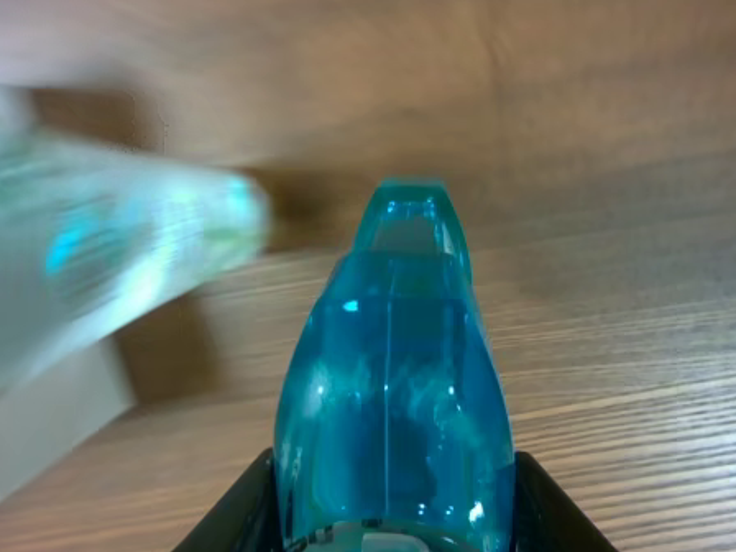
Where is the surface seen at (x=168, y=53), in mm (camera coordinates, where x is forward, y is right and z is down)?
(283, -102, -115)

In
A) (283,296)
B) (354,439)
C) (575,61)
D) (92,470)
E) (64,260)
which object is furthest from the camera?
(92,470)

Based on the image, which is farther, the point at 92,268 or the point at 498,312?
the point at 498,312

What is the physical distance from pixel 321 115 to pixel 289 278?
0.09 metres

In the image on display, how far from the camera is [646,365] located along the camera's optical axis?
0.907ft

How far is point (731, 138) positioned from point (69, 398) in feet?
1.17

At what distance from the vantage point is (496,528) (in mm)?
72

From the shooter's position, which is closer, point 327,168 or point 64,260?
point 64,260

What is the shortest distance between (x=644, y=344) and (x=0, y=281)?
0.28 meters

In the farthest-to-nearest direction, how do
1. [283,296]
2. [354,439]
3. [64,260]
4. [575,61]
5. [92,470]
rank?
[92,470]
[283,296]
[575,61]
[64,260]
[354,439]

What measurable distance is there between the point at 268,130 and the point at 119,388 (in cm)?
17.5

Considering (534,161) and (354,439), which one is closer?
(354,439)

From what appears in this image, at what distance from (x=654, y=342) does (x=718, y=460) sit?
8.0 cm

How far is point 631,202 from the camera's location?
0.26 meters

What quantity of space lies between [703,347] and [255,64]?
27.8 centimetres

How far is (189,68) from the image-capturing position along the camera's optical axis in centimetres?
28.3

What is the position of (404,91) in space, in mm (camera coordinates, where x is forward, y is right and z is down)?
(269, 19, -93)

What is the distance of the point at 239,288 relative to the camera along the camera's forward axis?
303 millimetres

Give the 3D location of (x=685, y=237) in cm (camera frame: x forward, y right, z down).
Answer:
(26.1, 16.4, -2.0)

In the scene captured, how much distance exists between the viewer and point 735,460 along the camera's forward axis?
27.9 centimetres

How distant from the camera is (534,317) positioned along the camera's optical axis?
28.1 centimetres

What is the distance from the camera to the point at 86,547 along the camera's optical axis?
35.3 centimetres

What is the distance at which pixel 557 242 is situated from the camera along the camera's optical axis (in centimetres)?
27.1
